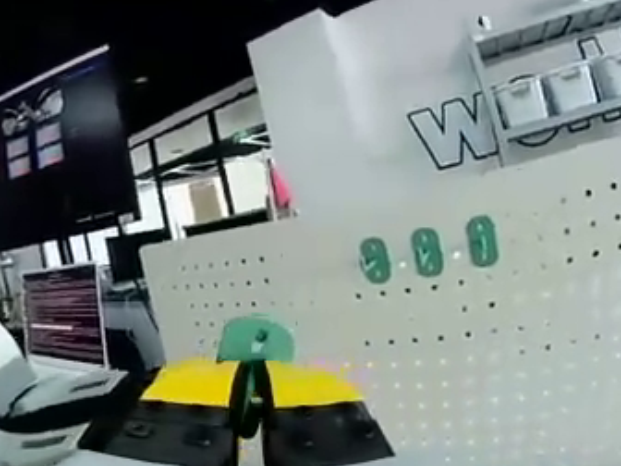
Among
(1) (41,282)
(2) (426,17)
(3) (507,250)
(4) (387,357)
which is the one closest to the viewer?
(3) (507,250)

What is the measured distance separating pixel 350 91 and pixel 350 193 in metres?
0.74

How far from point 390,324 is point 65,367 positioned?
2.421 ft

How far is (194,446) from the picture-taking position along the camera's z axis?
6.5cm

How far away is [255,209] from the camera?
365.3 centimetres

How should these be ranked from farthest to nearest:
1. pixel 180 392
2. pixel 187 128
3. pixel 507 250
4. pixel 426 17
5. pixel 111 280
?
pixel 187 128, pixel 111 280, pixel 426 17, pixel 507 250, pixel 180 392

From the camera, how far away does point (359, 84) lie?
2.81 m

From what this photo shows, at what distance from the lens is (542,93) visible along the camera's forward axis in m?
1.79

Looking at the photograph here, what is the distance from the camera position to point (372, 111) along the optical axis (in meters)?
2.84

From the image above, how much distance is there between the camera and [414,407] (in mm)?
373

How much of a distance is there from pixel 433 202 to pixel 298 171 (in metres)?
2.64

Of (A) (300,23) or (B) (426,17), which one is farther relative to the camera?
(A) (300,23)

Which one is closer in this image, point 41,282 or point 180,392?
point 180,392

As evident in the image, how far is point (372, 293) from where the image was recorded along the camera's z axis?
14.79 inches

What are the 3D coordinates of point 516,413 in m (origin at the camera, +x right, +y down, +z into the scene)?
(0.211, 0.183, 0.323)

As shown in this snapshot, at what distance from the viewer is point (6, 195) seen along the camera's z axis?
2.122 ft

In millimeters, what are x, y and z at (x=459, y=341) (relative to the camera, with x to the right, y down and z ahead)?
(142, 104, 343)

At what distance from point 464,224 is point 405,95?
2634 mm

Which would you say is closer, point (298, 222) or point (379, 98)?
point (298, 222)

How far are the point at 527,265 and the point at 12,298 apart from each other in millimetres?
4901

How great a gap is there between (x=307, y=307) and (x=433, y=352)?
0.14m

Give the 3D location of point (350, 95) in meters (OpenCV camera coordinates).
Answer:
(0.307, -0.977, 2.693)

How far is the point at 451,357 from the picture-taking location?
0.35 metres
